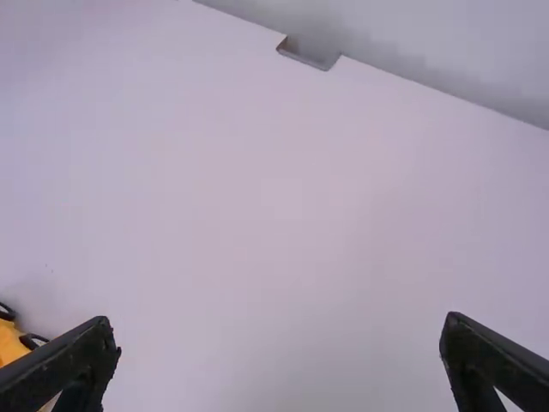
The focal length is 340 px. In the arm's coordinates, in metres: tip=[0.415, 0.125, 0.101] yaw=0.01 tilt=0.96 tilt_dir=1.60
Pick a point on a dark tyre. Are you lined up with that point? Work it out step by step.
Dark tyre: pixel (9, 313)
Spot straight below the gripper: (285, 368)
Offset right in the picture ≈ -0.195 m
Offset up in the picture ≈ 0.034 m
Picture right, in the arm's axes = (cos(yaw), sin(yaw)) = (cos(0.01), sin(0.01)) = (1.000, 0.010)
Picture up, in the arm's axes = (-sin(yaw), cos(yaw)) = (-0.010, 1.000)
Move = offset right × picture right + offset up × picture up = -0.195 × (1.000, 0.010) + 0.034 × (-0.010, 1.000) = (-0.195, 0.032) m
New position = tip + move = (0.415, 0.125) + (-0.195, 0.032) = (0.220, 0.157) m
Length of the move = √((-0.195)² + 0.032²) = 0.198 m
Lined up (within 0.02 m)? 0.198 ≥ 0.02, so no
